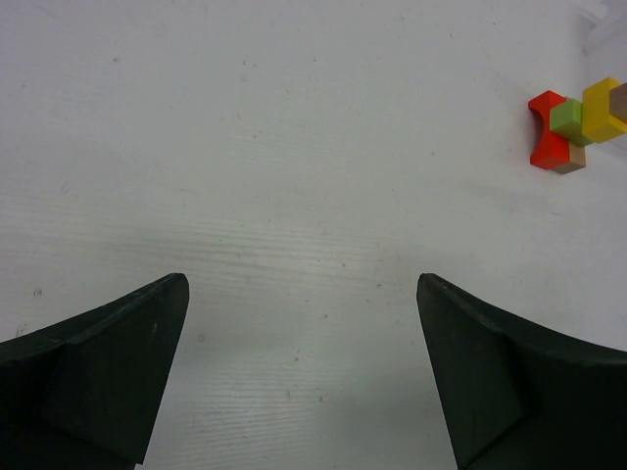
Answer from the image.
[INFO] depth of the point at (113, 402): 0.098 m
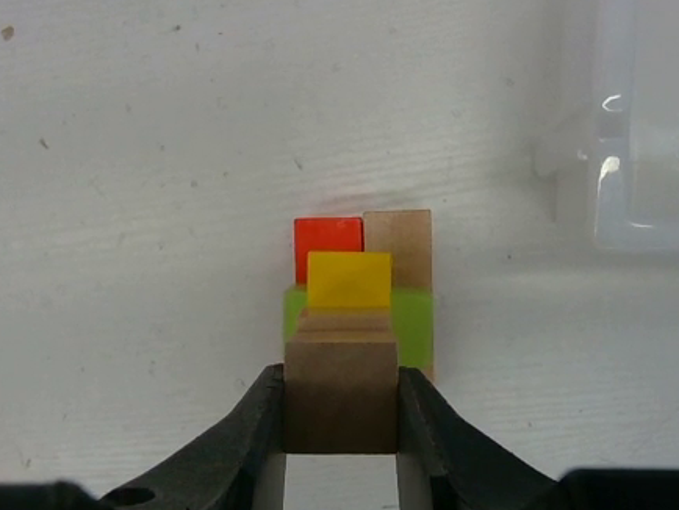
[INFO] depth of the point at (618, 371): 0.244 m
